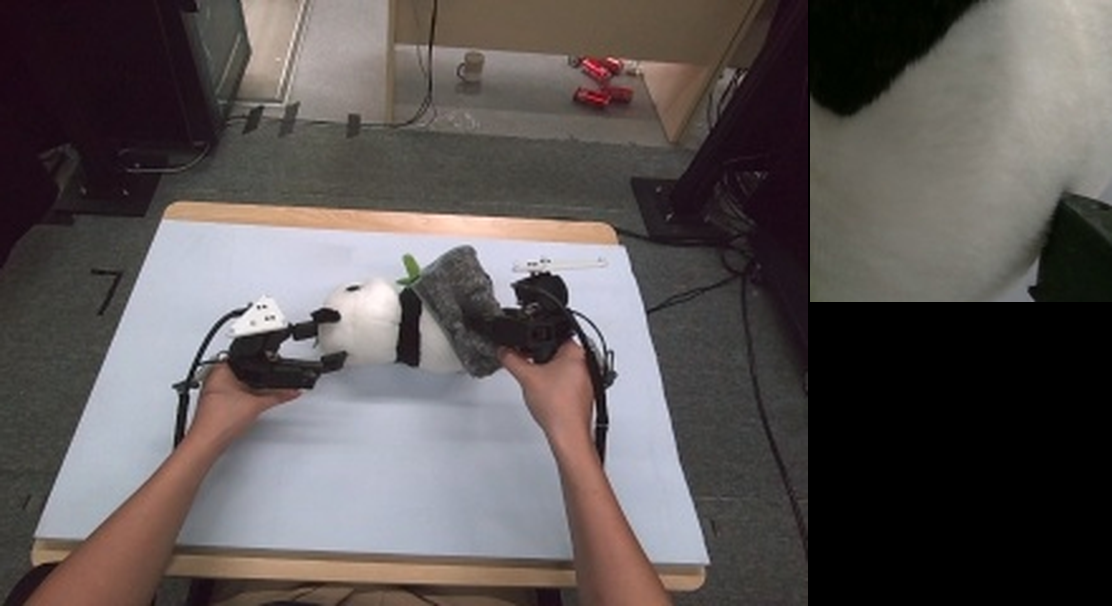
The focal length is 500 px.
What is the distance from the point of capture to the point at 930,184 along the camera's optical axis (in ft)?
0.33

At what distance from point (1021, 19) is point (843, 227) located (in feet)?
0.18

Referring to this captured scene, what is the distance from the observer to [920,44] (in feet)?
0.29

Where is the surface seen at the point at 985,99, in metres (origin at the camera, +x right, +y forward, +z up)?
(0.004, 0.100, 0.010)

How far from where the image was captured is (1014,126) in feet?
0.34

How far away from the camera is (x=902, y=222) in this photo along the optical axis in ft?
0.33

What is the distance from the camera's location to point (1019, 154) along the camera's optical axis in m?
0.11

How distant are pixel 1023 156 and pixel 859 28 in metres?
0.04

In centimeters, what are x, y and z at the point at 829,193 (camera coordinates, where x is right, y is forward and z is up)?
(-2.7, 9.9, -0.9)

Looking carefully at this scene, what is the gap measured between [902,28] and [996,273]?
0.05 meters

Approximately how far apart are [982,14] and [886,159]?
32 mm

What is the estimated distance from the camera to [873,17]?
85mm

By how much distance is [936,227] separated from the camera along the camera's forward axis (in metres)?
0.10

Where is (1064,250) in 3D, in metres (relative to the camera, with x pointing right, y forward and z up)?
(0.019, 0.096, -0.019)

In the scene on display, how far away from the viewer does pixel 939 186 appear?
101mm

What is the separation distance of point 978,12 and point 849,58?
0.99 inches

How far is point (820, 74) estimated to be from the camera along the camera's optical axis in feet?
0.29
